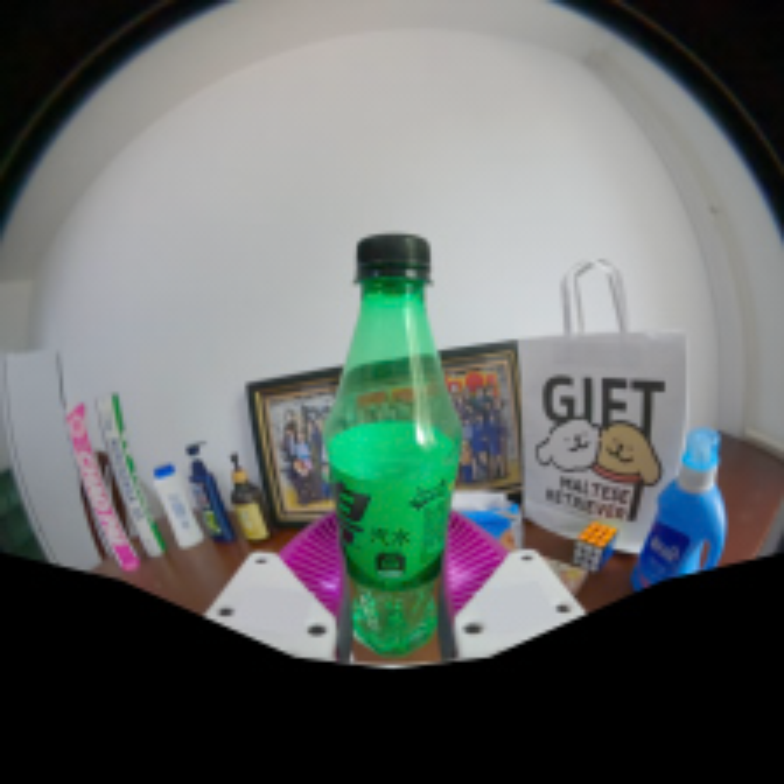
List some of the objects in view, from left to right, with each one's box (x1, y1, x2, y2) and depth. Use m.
white bottle: [154, 466, 203, 550], 0.532 m
dark blue pump bottle: [186, 441, 234, 542], 0.558 m
framed group photo: [248, 343, 522, 528], 0.661 m
white gift bag: [518, 262, 686, 553], 0.374 m
rubik's cube: [574, 522, 616, 570], 0.335 m

